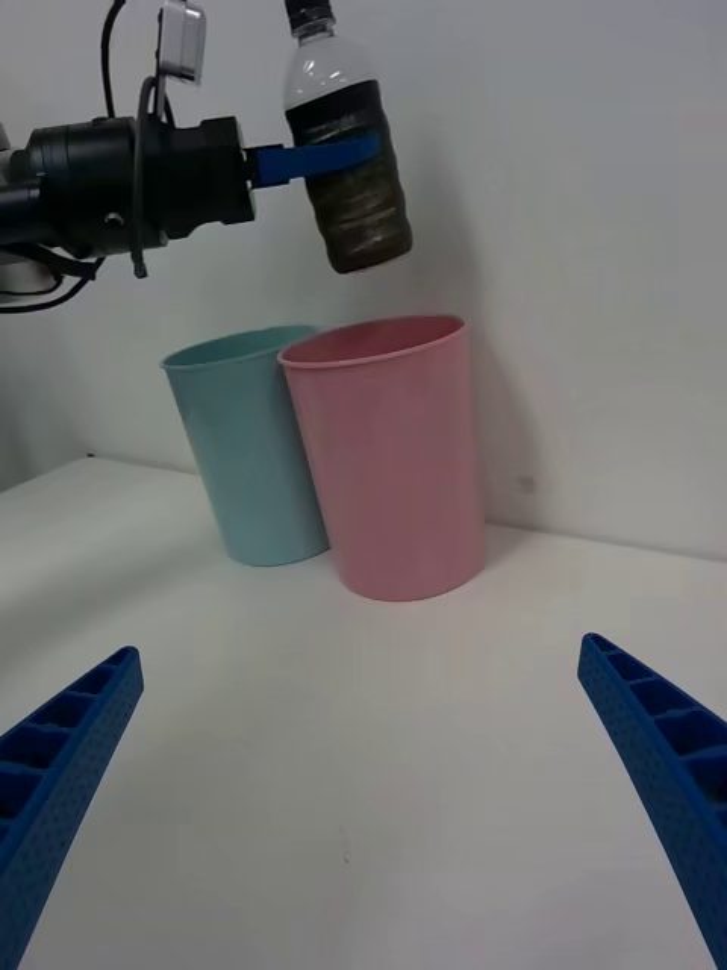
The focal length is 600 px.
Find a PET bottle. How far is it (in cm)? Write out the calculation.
Pixel: (362, 215)
Edges: (295, 142), (386, 119)
Size in the image = √((386 - 295)² + (142 - 119)²) = 94 px
Physical size ≈ 6.1 cm
Distance = focal length × physical size / size in the image = 600 × 6.1 / 94 = 38.9 cm
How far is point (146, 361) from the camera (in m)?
0.894
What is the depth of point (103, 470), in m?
1.009
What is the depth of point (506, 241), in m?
0.498
